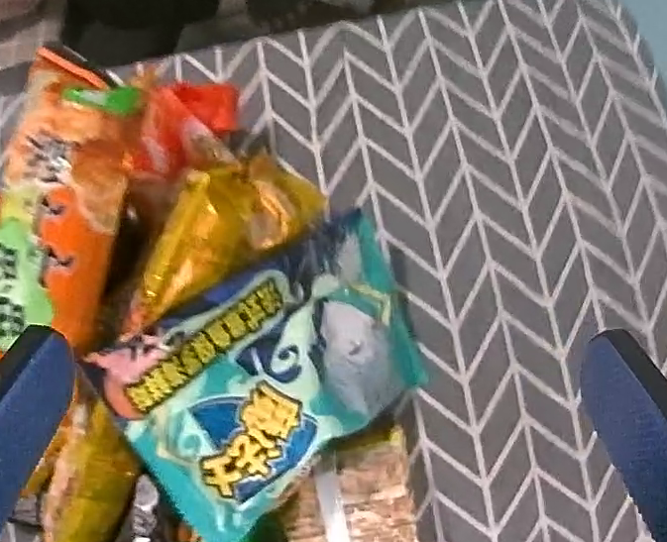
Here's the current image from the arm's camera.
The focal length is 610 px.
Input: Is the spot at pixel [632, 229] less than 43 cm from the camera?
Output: Yes.
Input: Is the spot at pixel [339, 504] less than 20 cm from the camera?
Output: No.
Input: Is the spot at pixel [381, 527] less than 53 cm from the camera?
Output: Yes.
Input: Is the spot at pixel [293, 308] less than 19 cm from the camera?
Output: No.
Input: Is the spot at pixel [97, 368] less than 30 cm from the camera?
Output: Yes.
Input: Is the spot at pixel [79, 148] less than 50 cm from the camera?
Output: Yes.
